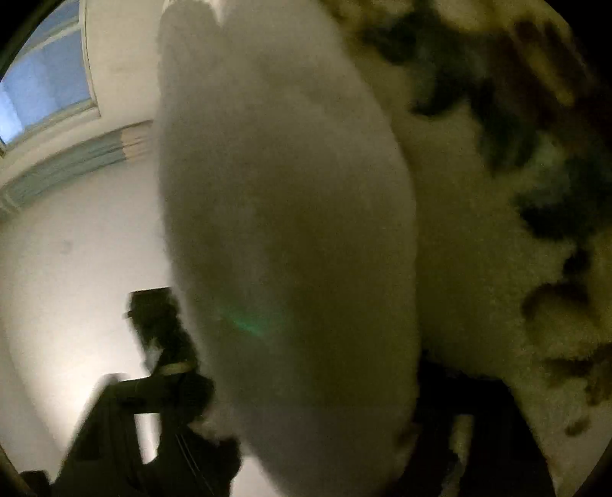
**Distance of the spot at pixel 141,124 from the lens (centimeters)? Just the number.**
109.7

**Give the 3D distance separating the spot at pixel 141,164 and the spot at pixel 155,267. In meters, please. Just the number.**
0.821

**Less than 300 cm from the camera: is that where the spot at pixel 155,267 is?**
Yes

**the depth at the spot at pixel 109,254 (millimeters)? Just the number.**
1391

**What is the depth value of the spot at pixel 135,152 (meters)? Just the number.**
1.314

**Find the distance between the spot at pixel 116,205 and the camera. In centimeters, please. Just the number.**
151.2

